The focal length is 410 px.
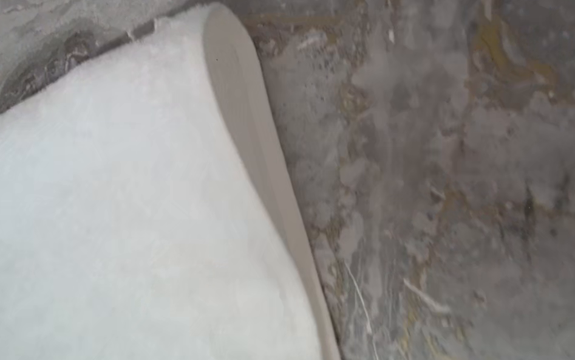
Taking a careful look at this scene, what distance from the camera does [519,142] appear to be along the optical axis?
13.0 cm

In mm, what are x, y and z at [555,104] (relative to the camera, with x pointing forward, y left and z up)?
(126, -85, 23)

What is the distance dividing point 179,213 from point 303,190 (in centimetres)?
5.4

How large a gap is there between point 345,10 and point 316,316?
0.108 metres

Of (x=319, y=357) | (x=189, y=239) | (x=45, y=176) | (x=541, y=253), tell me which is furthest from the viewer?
(x=45, y=176)

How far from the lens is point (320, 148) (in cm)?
15.6

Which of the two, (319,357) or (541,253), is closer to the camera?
(541,253)

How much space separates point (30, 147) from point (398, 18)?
0.174m

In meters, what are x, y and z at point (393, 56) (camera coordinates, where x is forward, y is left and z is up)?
(0.145, -0.038, 0.042)

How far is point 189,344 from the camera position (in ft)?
0.586

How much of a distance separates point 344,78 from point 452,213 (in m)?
0.060

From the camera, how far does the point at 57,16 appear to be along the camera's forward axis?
0.206 metres

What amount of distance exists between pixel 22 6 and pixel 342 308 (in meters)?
0.215

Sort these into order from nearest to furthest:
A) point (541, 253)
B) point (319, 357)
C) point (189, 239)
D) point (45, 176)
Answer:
point (541, 253)
point (319, 357)
point (189, 239)
point (45, 176)

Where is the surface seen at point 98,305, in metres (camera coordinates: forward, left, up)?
(0.196, 0.089, -0.055)

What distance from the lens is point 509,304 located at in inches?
5.22

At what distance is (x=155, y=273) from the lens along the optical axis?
0.597 ft

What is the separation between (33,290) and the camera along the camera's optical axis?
21.2cm

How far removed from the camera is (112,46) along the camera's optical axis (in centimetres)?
19.2

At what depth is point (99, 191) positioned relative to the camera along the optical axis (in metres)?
0.187

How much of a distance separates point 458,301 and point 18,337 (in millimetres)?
215

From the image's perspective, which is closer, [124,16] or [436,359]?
[436,359]

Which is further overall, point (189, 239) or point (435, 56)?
point (189, 239)
